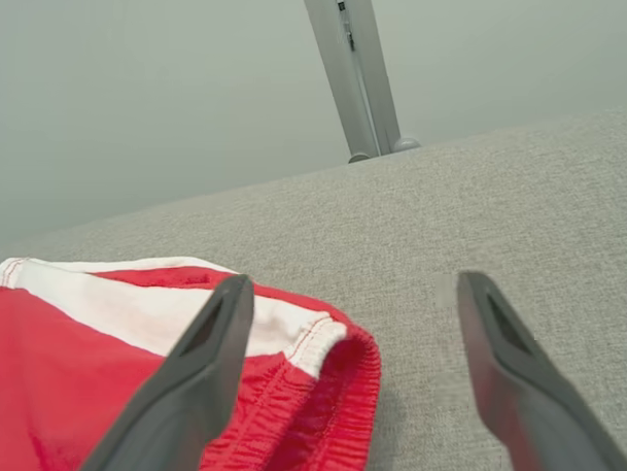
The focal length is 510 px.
[INFO] estimated 3D distance, pixel (61, 92) to pixel (350, 40) (centimetres): 40
[INFO] depth order pixel (513, 64) vs pixel (67, 379) - farther: pixel (513, 64)
[INFO] camera range to pixel (229, 149) (centimetres): 72
[INFO] pixel (493, 99) camera distance (centimetres): 64
[INFO] distance pixel (513, 64) to pixel (229, 149) (centimetres): 39
